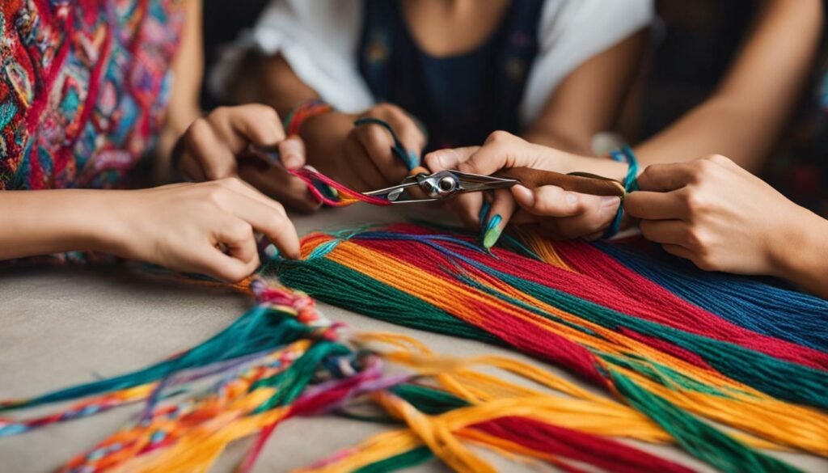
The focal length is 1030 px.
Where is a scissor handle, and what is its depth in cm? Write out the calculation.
Location: (563, 180)
Opposite edges: (496, 172), (623, 189)
Apparent span = √((623 - 496)² + (189 - 172)²) = 128 px
Real span ≈ 8.2 cm
Depth = focal length × real span / apparent span = 1030 × 8.2 / 128 = 66.0 cm
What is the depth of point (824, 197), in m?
0.825
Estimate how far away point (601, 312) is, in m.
0.623
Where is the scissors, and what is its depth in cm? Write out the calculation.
Location: (493, 182)
Opposite edges: (367, 192), (620, 182)
Apparent span = √((620 - 367)² + (192 - 182)²) = 253 px
Real span ≈ 16.2 cm
Depth = focal length × real span / apparent span = 1030 × 16.2 / 253 = 66.0 cm
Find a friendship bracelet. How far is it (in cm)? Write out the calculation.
Location: (627, 184)
Opposite edges: (614, 235), (630, 148)
Apparent span = √((630 - 614)² + (235 - 148)²) = 88 px
Real span ≈ 6.0 cm
Depth = focal length × real span / apparent span = 1030 × 6.0 / 88 = 70.2 cm
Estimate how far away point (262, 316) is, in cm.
59.8
